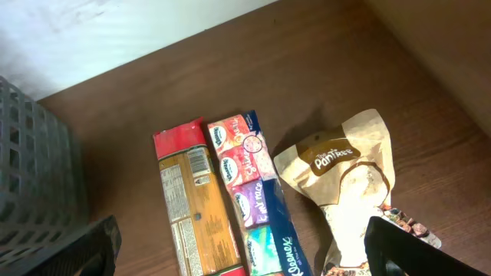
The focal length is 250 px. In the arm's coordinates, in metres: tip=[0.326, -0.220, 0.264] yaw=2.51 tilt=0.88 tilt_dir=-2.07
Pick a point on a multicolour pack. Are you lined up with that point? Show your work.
Multicolour pack: at (275, 253)
Going straight down, the gripper lands at: (271, 245)
Gap right in the picture ≈ 0.004 m
Gap up in the picture ≈ -0.008 m
Picture right, in the arm's axes = (cos(yaw), sin(yaw)) = (cos(2.51), sin(2.51)) = (-0.807, 0.590)
Picture up, in the arm's axes = (-sin(yaw), cos(yaw)) = (-0.590, -0.807)
Move = gap right * picture right + gap up * picture up = 0.004 * (-0.807, 0.590) + (-0.008) * (-0.590, -0.807) = (0.001, 0.009) m
Target = tip + move = (0.326, -0.220) + (0.001, 0.009) = (0.327, -0.211) m
Length of the move = sqrt(0.001^2 + 0.009^2) = 0.009 m
Lined up (within 0.02 m)? 0.009 < 0.02, so yes
